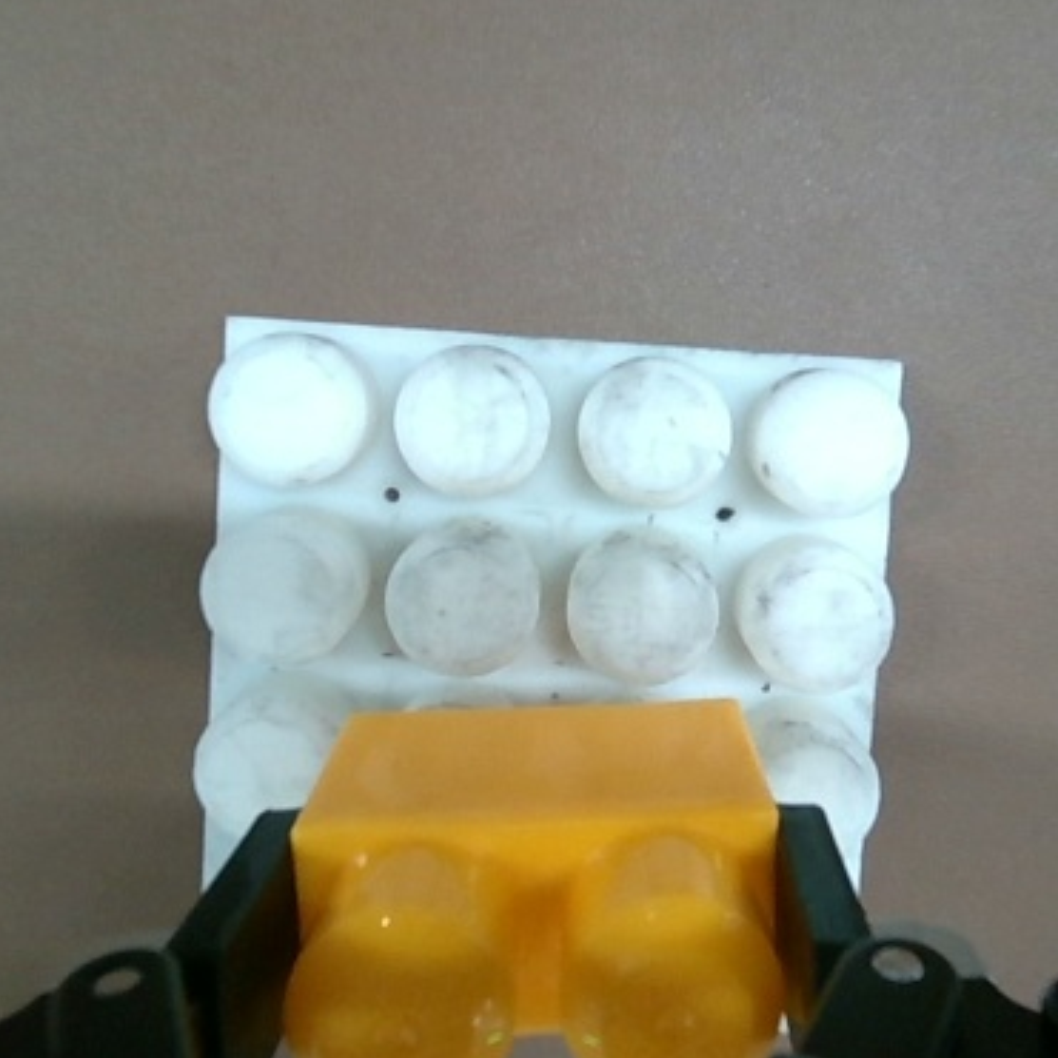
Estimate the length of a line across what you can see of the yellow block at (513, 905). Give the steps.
Actual span ~ 5.8 cm
Opposite edges: (303, 910), (771, 900)
Span in the image = sqrt((771 - 303)**2 + (910 - 900)**2) = 468 px
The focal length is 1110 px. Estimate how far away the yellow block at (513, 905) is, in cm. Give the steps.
Depth = focal length * actual span / span in the image = 1110 * 5.8 / 468 = 13.8 cm
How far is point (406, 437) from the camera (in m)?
0.185
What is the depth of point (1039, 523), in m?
0.212
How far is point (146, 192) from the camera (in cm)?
20.2
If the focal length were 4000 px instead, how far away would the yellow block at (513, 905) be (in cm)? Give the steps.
Depth = focal length * actual span / span in the image = 4000 * 5.8 / 468 = 49.6 cm
